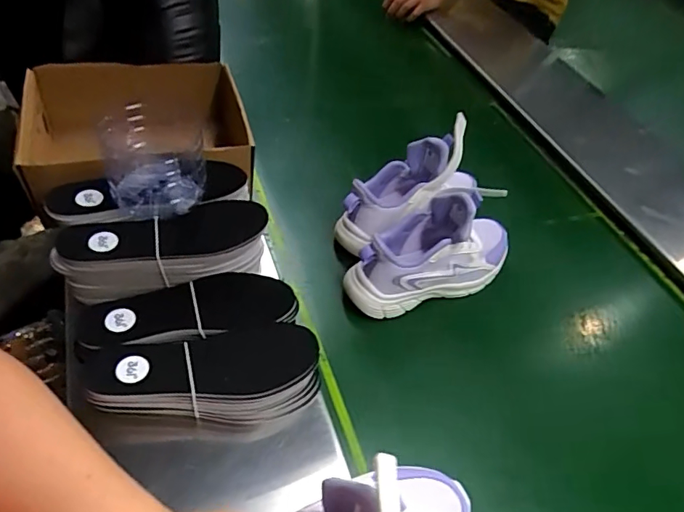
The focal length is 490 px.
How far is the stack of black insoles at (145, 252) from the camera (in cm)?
53.0
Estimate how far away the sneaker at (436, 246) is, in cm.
61.3
